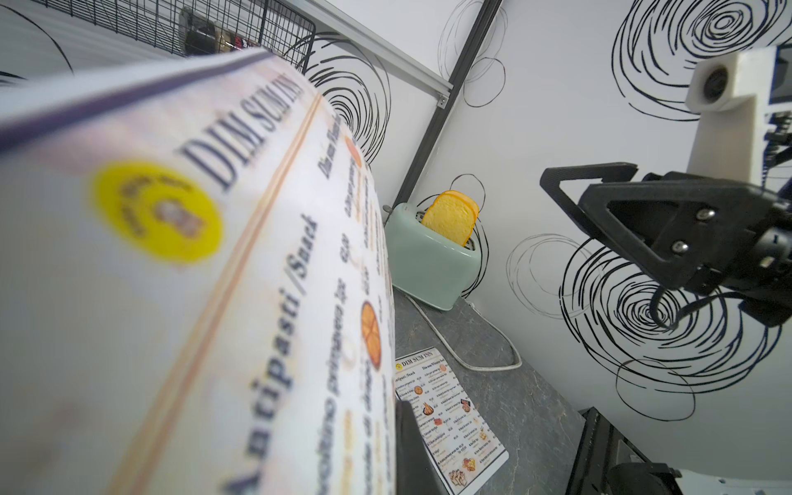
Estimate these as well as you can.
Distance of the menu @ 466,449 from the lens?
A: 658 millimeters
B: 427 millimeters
B
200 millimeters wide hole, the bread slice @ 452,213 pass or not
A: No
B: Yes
B
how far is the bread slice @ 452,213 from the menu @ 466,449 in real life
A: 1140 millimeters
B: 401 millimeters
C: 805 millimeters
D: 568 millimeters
B
